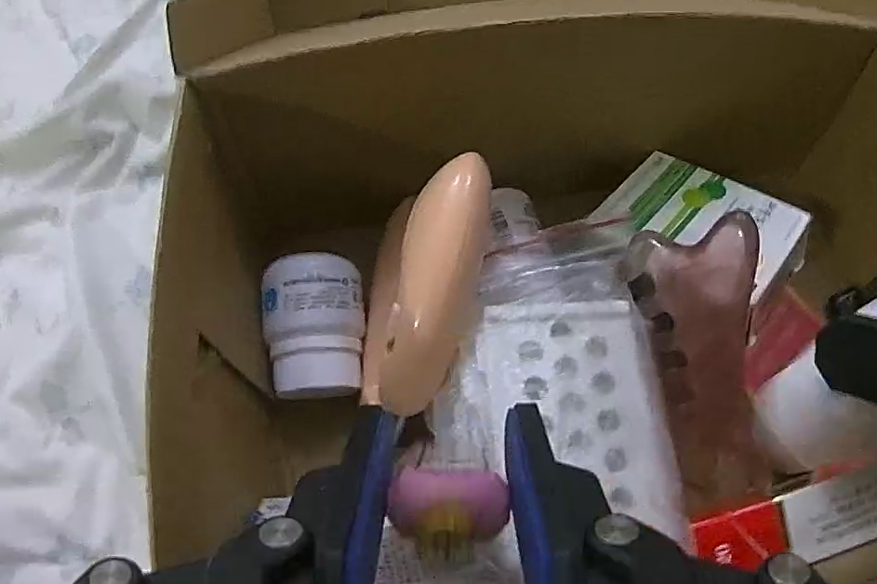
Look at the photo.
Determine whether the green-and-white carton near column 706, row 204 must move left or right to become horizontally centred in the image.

Left.

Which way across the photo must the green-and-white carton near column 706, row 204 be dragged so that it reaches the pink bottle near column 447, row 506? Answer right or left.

Left.

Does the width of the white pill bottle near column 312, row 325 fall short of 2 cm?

No.

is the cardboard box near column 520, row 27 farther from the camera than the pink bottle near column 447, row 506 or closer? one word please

Farther.

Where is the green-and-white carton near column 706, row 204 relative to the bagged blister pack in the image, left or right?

Right.

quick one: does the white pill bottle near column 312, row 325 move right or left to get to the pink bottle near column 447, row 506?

Right.

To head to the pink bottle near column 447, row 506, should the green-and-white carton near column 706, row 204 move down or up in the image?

Down.

